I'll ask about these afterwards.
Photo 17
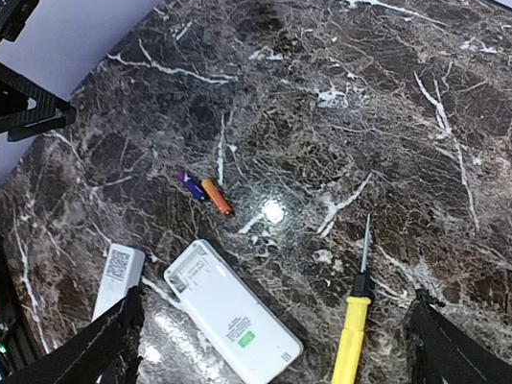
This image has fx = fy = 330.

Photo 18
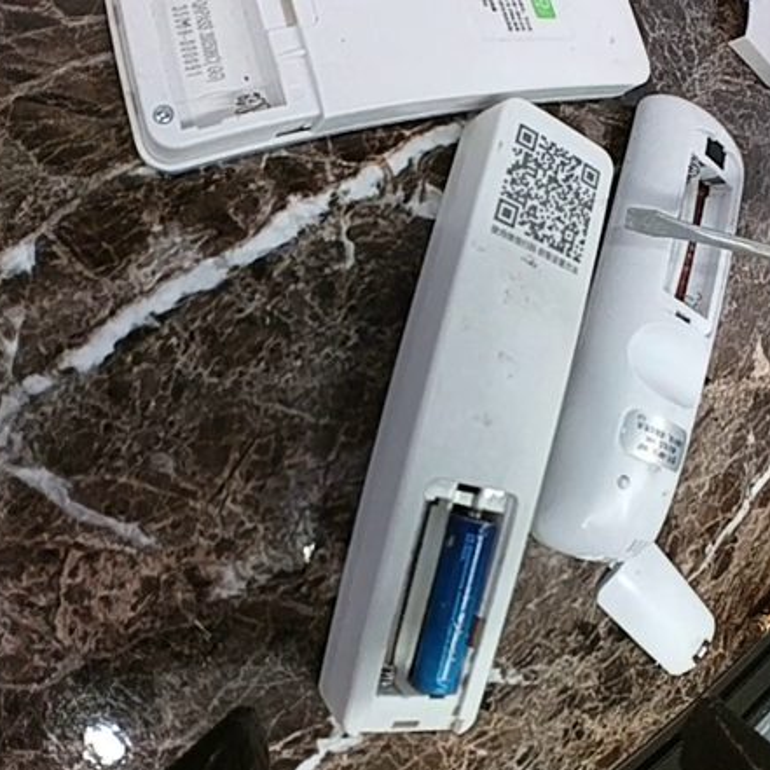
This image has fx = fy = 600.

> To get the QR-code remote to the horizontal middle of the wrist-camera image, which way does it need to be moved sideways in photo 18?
left
